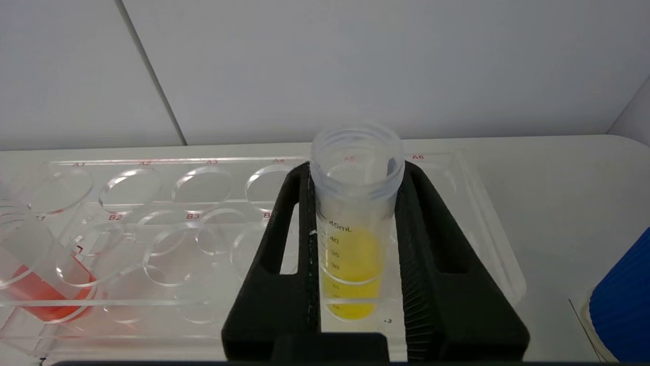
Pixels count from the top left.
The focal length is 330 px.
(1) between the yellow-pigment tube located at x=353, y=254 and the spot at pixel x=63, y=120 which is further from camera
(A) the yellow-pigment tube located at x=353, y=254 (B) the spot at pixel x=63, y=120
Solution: B
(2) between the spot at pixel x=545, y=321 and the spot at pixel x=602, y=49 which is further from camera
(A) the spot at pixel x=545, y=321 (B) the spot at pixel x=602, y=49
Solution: B
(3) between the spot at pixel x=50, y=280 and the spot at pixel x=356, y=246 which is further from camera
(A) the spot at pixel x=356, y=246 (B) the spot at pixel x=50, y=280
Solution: B
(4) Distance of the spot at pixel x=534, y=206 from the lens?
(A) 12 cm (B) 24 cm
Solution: B
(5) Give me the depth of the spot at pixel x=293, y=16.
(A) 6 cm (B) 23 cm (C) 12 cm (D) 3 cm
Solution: B
